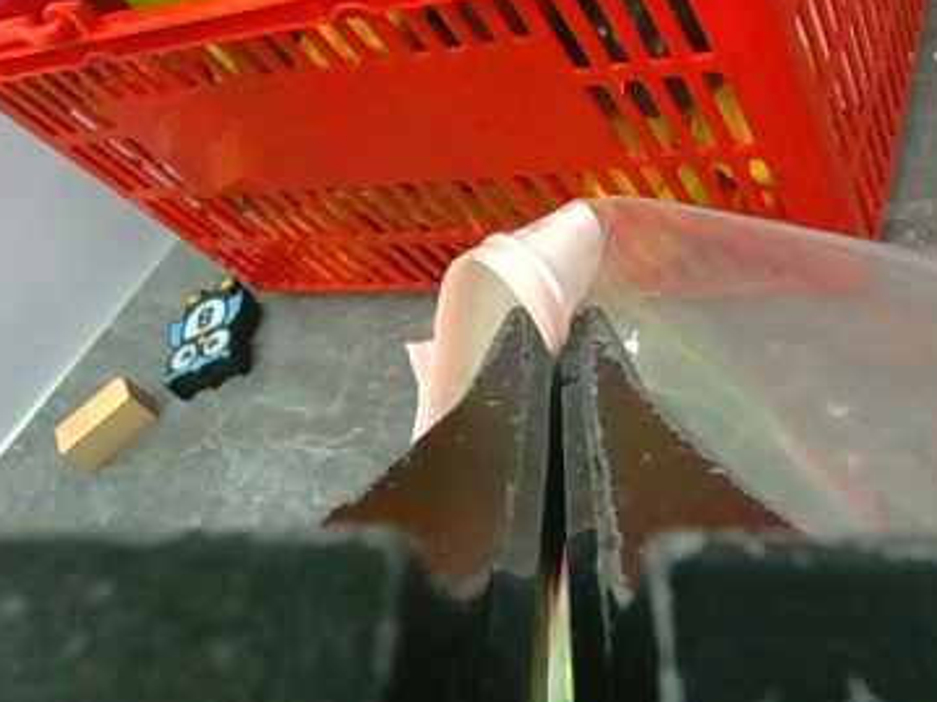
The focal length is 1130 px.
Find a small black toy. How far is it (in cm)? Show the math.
Position in the image: (212, 335)
Edge pixels: (207, 387), (220, 284)
Span in pixels = sqrt((220 - 207)**2 + (387 - 284)**2) = 104 px
Real span ~ 6.4 cm
Depth = focal length * real span / span in pixels = 1130 * 6.4 / 104 = 69.5 cm
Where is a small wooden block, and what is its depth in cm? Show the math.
Position in the image: (103, 426)
Edge pixels: (64, 458), (140, 395)
Span in pixels = sqrt((140 - 64)**2 + (458 - 395)**2) = 99 px
Real span ~ 5.6 cm
Depth = focal length * real span / span in pixels = 1130 * 5.6 / 99 = 63.9 cm
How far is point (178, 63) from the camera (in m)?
0.467
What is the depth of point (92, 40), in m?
0.453
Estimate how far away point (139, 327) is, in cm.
72.6
